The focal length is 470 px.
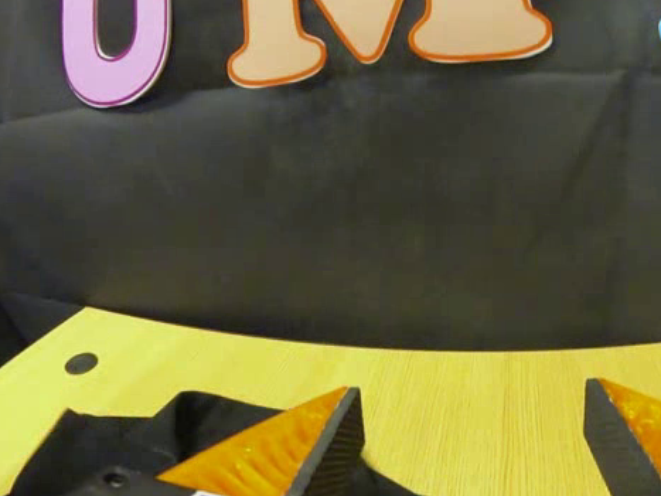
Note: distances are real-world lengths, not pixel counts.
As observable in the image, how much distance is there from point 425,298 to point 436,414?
0.164 meters

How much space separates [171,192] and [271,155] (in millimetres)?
164

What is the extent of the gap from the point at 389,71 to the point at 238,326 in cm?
42.1

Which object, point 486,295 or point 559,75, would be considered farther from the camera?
point 486,295

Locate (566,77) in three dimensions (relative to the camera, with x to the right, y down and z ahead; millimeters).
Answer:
(218, -190, 378)

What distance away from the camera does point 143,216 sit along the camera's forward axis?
2.049 ft

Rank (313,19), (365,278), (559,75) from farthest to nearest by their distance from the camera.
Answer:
(365,278) → (313,19) → (559,75)

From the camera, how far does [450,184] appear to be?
18.11 inches

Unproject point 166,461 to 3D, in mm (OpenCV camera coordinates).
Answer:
(-164, 213, 363)

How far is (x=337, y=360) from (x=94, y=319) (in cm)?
45.3

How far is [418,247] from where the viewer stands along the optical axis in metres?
0.498

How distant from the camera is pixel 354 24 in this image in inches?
16.91

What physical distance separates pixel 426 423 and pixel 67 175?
654 mm

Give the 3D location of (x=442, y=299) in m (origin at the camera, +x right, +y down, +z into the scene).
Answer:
(0.124, 0.066, 0.511)

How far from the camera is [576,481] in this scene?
0.277 m

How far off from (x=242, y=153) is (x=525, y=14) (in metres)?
0.352

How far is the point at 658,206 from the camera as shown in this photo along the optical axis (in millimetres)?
385

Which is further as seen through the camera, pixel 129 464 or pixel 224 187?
pixel 224 187

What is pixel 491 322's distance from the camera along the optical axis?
0.499 m

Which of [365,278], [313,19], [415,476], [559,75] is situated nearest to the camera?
[415,476]

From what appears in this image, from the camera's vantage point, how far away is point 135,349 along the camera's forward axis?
0.605 meters

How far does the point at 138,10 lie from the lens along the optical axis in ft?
1.694

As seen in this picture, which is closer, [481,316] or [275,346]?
[481,316]
